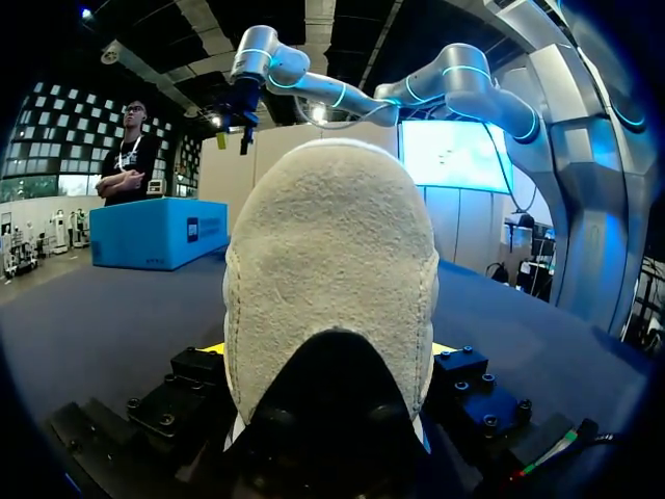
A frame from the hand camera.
Q: Camera distance of the spot at pixel (511, 218)? Tell me briefly.
A: Roughly 84.3 inches.
Q: What's the range from the camera to the spot at pixel (187, 133)? Answer in a sentence.
A: The spot at pixel (187, 133) sits about 175.5 inches away.
Q: Which one is less deep in the scene, the spot at pixel (179, 361) or the spot at pixel (496, 274)? Answer in a sentence.
A: That's the spot at pixel (179, 361).
Q: From the camera, how far is the spot at pixel (455, 363)? Answer in a sentence.
A: It's 2.6 inches away.
